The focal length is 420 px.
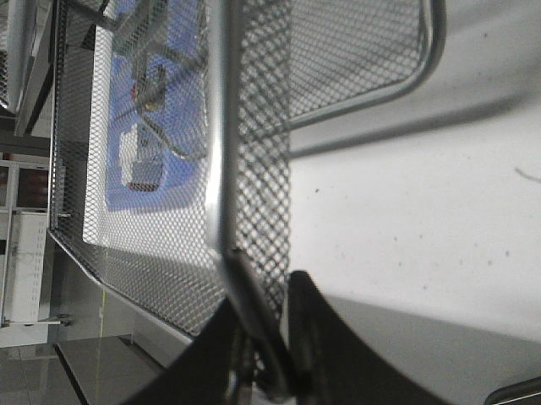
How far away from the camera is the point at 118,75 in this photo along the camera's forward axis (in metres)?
0.276

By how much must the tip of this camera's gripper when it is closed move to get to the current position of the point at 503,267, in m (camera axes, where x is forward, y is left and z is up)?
(0.040, -0.085, 0.004)

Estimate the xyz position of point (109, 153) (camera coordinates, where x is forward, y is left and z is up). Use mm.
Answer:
(282, 107, 27)

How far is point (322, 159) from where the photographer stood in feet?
0.797

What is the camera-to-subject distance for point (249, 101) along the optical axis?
3.26 inches

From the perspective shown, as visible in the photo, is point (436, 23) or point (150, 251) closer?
point (436, 23)

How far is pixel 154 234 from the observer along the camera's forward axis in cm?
22.7

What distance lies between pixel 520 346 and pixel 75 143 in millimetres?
280

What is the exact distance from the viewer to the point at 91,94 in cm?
29.1

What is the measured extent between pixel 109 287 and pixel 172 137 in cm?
10.3

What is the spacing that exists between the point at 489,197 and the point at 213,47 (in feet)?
0.444

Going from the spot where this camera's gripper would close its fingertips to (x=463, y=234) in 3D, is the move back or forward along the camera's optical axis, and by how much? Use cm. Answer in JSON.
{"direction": "forward", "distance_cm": 5.3}

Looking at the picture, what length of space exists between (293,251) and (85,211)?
149mm

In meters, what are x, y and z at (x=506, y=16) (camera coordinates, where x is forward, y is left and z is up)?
(0.161, -0.092, 0.068)

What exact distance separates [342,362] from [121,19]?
10.70 inches

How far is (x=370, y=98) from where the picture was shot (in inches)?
6.07

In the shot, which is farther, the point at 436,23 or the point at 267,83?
the point at 436,23

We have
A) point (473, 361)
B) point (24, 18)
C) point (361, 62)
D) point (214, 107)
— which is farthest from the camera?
point (24, 18)

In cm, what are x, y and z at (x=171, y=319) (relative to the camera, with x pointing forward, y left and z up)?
(19.0, 4.4, -5.8)

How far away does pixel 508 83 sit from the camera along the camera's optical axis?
159 mm

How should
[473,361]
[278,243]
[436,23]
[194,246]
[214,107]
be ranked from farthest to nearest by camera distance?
[194,246], [473,361], [436,23], [278,243], [214,107]

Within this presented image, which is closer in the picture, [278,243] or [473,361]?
[278,243]

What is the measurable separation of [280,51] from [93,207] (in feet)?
0.791

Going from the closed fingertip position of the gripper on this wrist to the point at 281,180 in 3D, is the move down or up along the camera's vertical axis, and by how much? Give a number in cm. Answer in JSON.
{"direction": "up", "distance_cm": 3.5}

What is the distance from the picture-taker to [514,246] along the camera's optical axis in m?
0.154

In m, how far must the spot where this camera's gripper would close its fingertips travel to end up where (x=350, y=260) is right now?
0.111

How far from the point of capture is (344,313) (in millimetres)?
223
